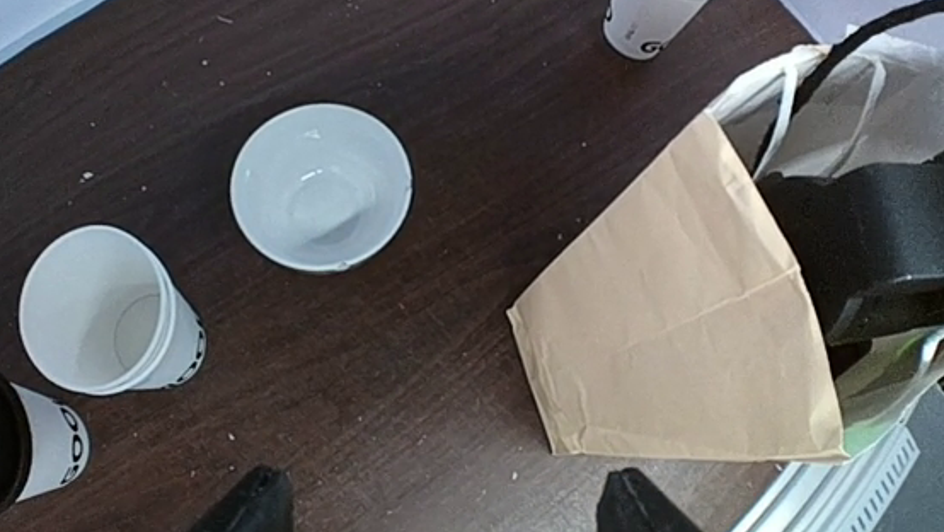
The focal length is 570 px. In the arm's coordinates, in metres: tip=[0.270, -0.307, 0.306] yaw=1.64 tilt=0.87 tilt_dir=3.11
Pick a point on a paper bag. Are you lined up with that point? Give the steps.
Paper bag: at (670, 340)
Going straight down, the gripper lands at: (393, 466)
Gap right in the image ≈ 0.099 m
Gap up in the image ≈ 0.049 m
Image right, in the arm's axes = (cos(yaw), sin(yaw)) = (cos(1.64), sin(1.64)) = (-0.069, 0.998)
Image up, in the arm's axes = (-sin(yaw), cos(yaw)) = (-0.998, -0.069)
Move = gap right × image right + gap up × image up = 0.099 × (-0.069, 0.998) + 0.049 × (-0.998, -0.069) = (-0.056, 0.095) m
Target = tip + move = (0.270, -0.307) + (-0.056, 0.095) = (0.214, -0.212) m
Distance to move = √((-0.056)² + 0.095²) = 0.110 m
Lined up (within 0.02 m)? 0.110 ≥ 0.02, so no
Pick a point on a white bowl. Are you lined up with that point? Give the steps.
White bowl: at (321, 176)
Going straight down, the gripper lands at: (393, 466)
Gap right in the image ≈ -0.060 m
Gap up in the image ≈ 0.199 m
Image right, in the arm's axes = (cos(yaw), sin(yaw)) = (cos(1.64), sin(1.64)) = (-0.069, 0.998)
Image up, in the arm's axes = (-sin(yaw), cos(yaw)) = (-0.998, -0.069)
Move = gap right × image right + gap up × image up = -0.060 × (-0.069, 0.998) + 0.199 × (-0.998, -0.069) = (-0.194, -0.074) m
Target = tip + move = (0.270, -0.307) + (-0.194, -0.074) = (0.076, -0.381) m
Distance to move = √((-0.194)² + (-0.074)²) = 0.208 m
Lined up (within 0.02 m)? 0.208 ≥ 0.02, so no
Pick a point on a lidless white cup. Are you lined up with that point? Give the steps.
Lidless white cup: at (109, 329)
Going straight down, the gripper lands at: (393, 466)
Gap right in the image ≈ -0.191 m
Gap up in the image ≈ 0.069 m
Image right, in the arm's axes = (cos(yaw), sin(yaw)) = (cos(1.64), sin(1.64)) = (-0.069, 0.998)
Image up, in the arm's axes = (-sin(yaw), cos(yaw)) = (-0.998, -0.069)
Move = gap right × image right + gap up × image up = -0.191 × (-0.069, 0.998) + 0.069 × (-0.998, -0.069) = (-0.056, -0.195) m
Target = tip + move = (0.270, -0.307) + (-0.056, -0.195) = (0.214, -0.502) m
Distance to move = √((-0.056)² + (-0.195)²) = 0.203 m
Lined up (within 0.02 m)? 0.203 ≥ 0.02, so no
